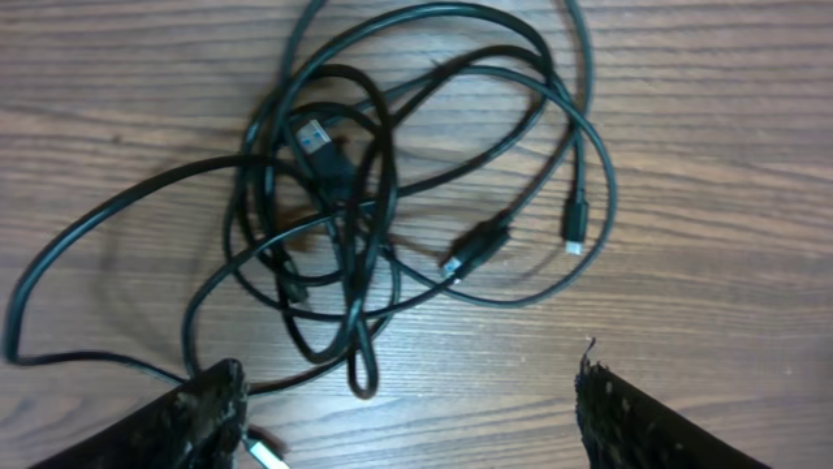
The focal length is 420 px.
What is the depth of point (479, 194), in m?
0.224
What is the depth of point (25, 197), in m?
0.201
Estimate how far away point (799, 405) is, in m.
0.307
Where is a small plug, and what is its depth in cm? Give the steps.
Location: (574, 227)
Opposite edges: (575, 194), (575, 254)
Size in the image = 254 - 194 = 60 px
True size ≈ 3.4 cm
Depth = focal length * true size / size in the image = 420 * 3.4 / 60 = 23.8 cm
